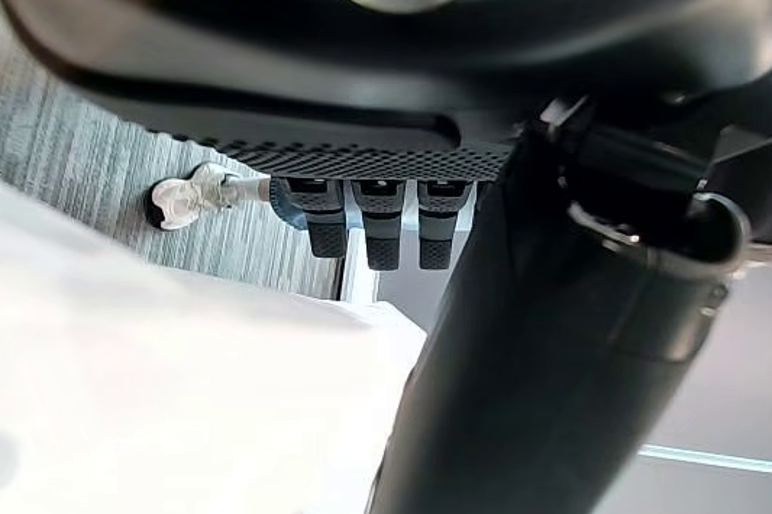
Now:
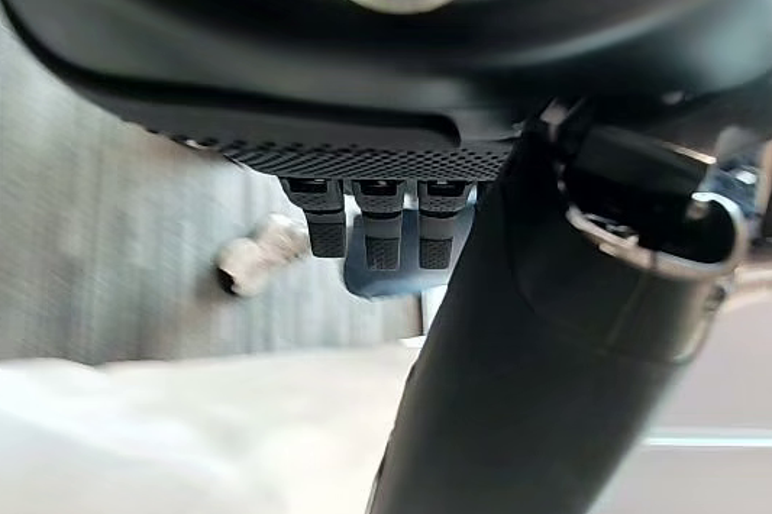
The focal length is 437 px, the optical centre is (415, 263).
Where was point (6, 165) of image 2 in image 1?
out of view
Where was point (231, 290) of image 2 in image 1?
[153, 219]
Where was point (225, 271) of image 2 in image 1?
[155, 204]
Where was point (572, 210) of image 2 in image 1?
on the gripper
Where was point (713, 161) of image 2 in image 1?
on the gripper
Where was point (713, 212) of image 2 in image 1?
on the gripper
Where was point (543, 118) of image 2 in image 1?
on the gripper
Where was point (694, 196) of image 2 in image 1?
on the gripper
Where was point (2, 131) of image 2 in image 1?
out of view
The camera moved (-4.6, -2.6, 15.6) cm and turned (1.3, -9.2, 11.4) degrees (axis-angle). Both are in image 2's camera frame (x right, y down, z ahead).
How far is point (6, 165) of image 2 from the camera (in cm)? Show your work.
In image 1: out of view, so can't triangulate
Estimated depth ≈ 52.8 cm
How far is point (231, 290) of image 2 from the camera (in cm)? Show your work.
In image 1: (153, 219)
Lens distortion: small
Without the rotation = (153, 219) rotated by (-1.3, 9.2, -11.4) degrees = (238, 274)
Disparity in y = 274 - 290 = -16 px
Pixels from centre = 274 - 263 = 11 px
Depth = (focal length * move down - pixels from centre * move ahead) / disparity = (437 * (-2.6) - 11 * 15.6) / (-16) = (-1136.2 - 171.6) / (-16) = -1307.8 / (-16) = 81.7 cm
